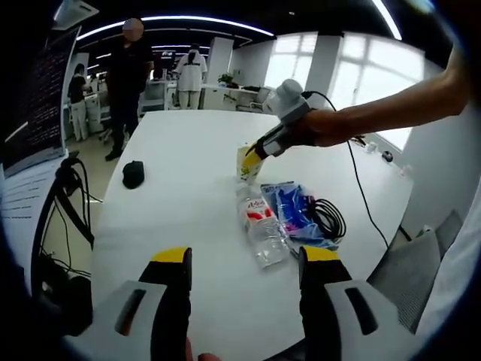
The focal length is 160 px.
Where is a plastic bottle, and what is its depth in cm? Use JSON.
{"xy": [266, 235], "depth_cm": 26.0}
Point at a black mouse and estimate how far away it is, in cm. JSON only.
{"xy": [134, 176], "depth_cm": 31.4}
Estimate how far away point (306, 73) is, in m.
2.77
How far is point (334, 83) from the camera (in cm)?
223.3
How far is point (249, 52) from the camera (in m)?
4.42
